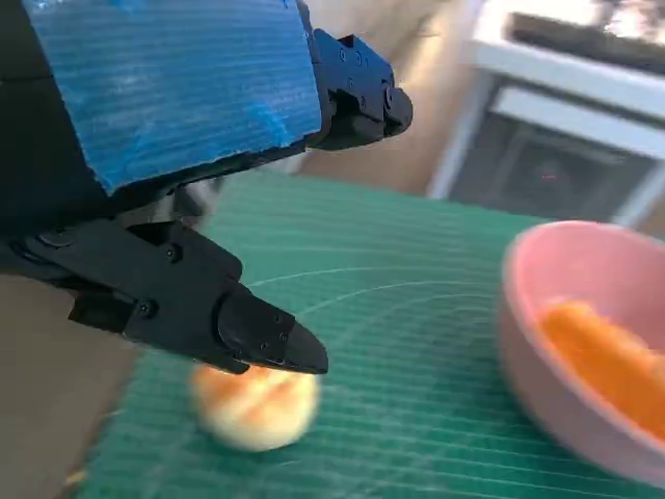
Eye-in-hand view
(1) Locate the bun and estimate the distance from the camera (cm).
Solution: [255, 402], 23.3 centimetres
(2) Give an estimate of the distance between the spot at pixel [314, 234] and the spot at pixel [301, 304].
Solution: The distance of the spot at pixel [314, 234] from the spot at pixel [301, 304] is about 9.2 centimetres.
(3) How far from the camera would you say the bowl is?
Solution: The depth of the bowl is 25.4 centimetres.
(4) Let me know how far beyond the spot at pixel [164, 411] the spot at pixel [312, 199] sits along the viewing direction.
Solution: The difference in camera distance, the spot at pixel [312, 199] minus the spot at pixel [164, 411], is 19.1 centimetres.
